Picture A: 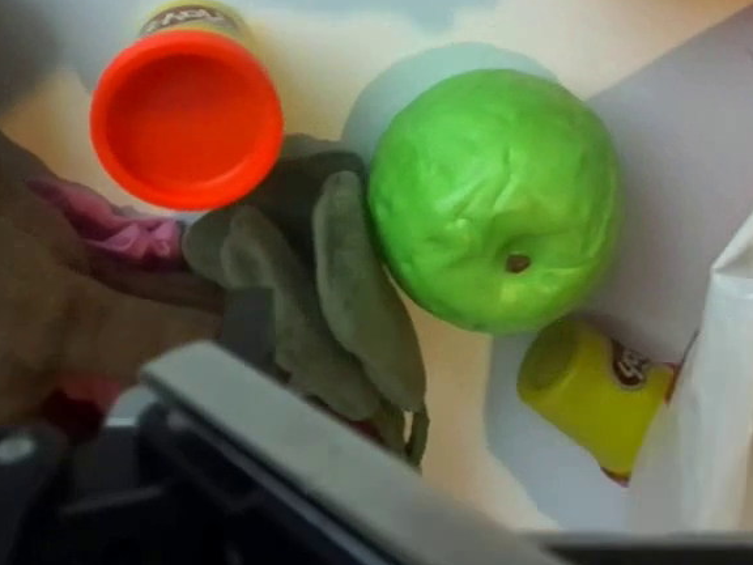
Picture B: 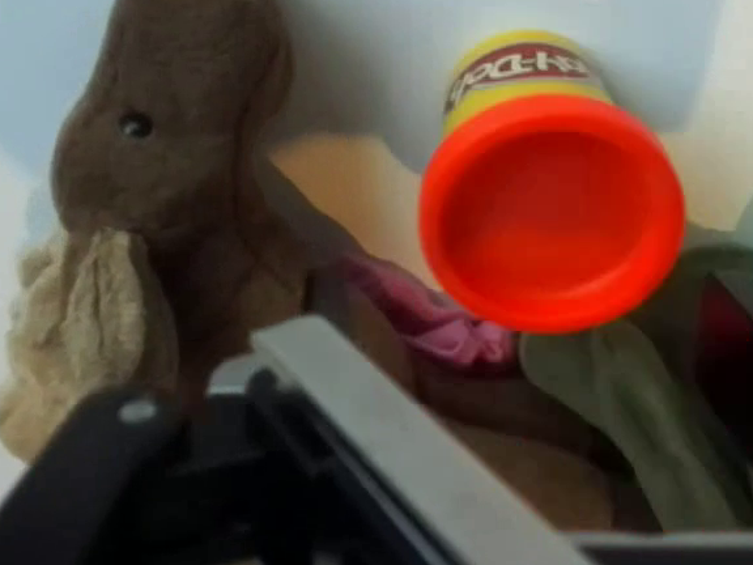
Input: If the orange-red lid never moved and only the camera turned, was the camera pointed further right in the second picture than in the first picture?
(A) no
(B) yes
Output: (A) no
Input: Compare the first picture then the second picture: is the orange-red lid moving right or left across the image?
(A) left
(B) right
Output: (B) right
